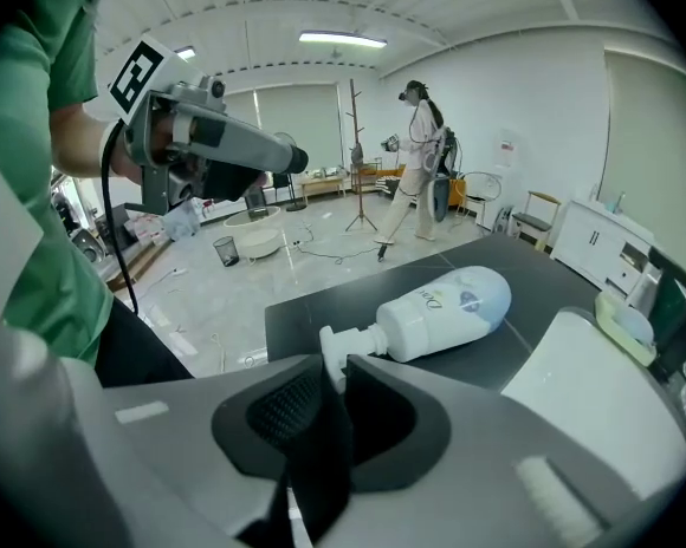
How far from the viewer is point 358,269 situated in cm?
149.8

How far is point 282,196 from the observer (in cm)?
360.1

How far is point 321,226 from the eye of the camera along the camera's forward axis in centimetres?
236.0

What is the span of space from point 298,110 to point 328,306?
14.156 feet

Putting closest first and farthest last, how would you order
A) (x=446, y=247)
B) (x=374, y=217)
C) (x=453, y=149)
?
(x=453, y=149) < (x=446, y=247) < (x=374, y=217)

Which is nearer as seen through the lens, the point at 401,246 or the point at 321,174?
the point at 401,246

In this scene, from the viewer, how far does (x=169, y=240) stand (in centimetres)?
281.6

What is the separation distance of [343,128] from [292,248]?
3154mm

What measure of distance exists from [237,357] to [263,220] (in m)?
1.39

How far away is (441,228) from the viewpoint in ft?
6.62

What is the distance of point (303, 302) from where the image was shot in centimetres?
20.0

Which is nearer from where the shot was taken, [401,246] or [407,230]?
[401,246]

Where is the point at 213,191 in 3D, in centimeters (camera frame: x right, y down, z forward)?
(-13.3, -8.4, 14.9)

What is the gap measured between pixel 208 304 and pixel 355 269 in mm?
1301

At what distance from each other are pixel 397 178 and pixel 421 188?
1.85 metres

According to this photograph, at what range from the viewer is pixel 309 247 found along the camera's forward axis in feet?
6.21

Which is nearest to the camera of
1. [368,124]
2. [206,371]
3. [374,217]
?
[206,371]

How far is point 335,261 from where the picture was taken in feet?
5.34

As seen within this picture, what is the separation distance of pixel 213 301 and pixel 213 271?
56.4 cm

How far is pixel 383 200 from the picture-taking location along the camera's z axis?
10.273 feet

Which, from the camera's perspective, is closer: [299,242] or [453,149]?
[453,149]

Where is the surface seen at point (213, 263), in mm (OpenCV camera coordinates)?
(-1541, -111, 1846)

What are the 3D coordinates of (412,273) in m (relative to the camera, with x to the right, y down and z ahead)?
(0.090, 0.000, 0.227)
